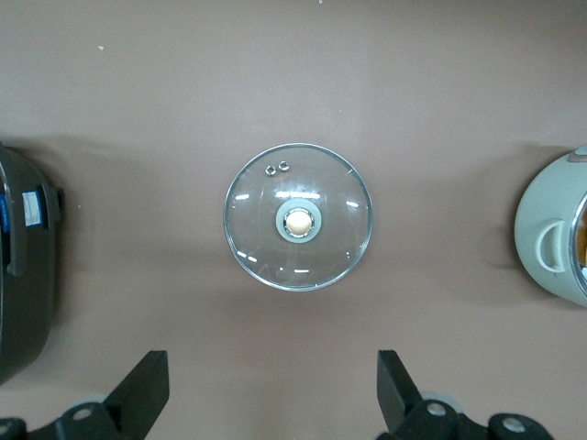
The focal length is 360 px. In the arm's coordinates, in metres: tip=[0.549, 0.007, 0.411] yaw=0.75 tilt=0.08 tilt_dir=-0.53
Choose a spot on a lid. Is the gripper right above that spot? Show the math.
Lid: pixel (298, 210)
Where the gripper would land: (284, 221)
Gap right in the picture ≈ 0.023 m
Gap up in the picture ≈ 0.018 m
Picture right, in the arm's axes = (cos(yaw), sin(yaw)) = (cos(0.75), sin(0.75)) = (0.732, 0.682)
Picture up, in the arm's axes = (-sin(yaw), cos(yaw)) = (-0.682, 0.732)
Move = gap right × picture right + gap up × picture up = 0.023 × (0.732, 0.682) + 0.018 × (-0.682, 0.732) = (0.005, 0.029) m
New position = tip + move = (0.549, 0.007) + (0.005, 0.029) = (0.554, 0.036) m
Distance to move = √(0.005² + 0.029²) = 0.029 m
Lined up (within 0.02 m)? 0.029 ≥ 0.02, so no
